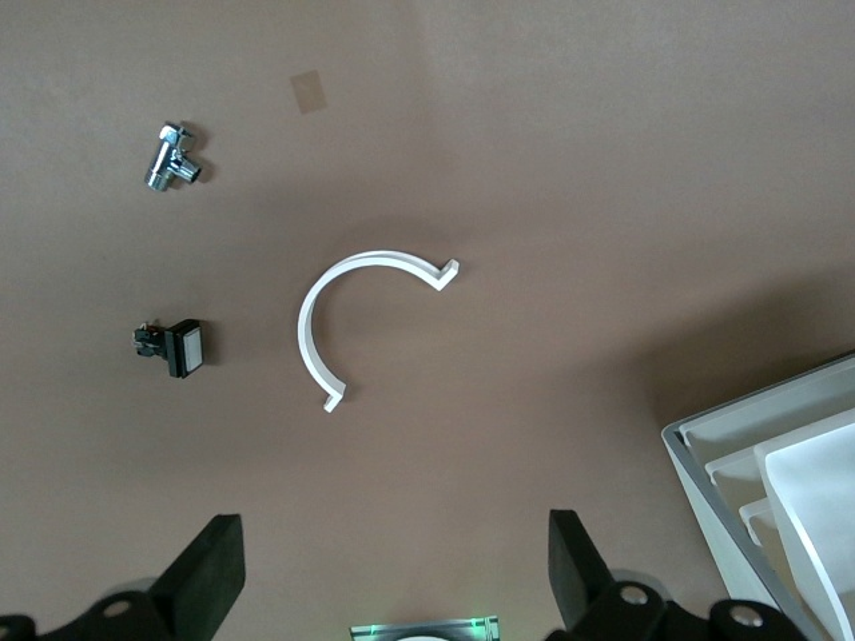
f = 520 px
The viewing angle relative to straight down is 22°.
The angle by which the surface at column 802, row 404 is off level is 16°.
